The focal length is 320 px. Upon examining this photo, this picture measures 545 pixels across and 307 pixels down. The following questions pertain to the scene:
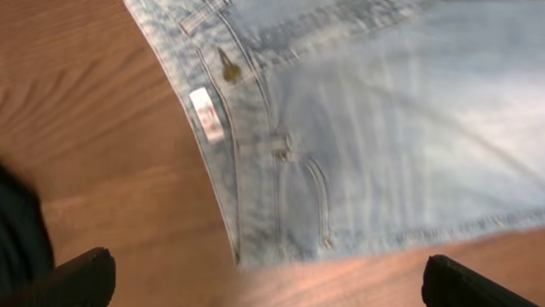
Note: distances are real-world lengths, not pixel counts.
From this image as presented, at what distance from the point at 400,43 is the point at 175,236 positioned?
11.96 inches

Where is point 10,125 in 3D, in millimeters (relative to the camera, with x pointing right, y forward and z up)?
(-268, 327, 29)

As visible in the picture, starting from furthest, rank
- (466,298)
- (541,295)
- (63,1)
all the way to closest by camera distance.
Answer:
(541,295) → (63,1) → (466,298)

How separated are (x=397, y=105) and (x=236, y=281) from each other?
25.6 cm

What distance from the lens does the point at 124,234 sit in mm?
351

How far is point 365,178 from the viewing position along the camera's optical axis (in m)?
0.338

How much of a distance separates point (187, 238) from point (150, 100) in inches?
5.98

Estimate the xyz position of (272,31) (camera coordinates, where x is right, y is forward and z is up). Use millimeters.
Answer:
(0, 308, 117)

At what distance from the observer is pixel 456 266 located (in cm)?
8.3

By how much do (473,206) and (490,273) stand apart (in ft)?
0.275

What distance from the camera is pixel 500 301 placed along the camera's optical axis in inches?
2.62

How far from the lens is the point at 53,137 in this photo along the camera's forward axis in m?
0.329

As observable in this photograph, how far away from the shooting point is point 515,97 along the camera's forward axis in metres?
0.320

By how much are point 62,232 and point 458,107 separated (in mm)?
438

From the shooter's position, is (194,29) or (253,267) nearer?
(194,29)

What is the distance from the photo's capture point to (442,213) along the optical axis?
0.344 meters

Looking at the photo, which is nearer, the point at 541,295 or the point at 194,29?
the point at 194,29

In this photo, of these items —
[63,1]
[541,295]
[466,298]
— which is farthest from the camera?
[541,295]

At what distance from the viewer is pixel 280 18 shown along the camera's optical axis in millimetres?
306

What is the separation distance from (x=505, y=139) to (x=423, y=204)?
10.5 centimetres

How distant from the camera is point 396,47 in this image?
31.1 centimetres

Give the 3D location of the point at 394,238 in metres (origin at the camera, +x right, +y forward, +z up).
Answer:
(0.132, 0.350, -0.092)

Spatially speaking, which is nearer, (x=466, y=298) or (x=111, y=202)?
(x=466, y=298)
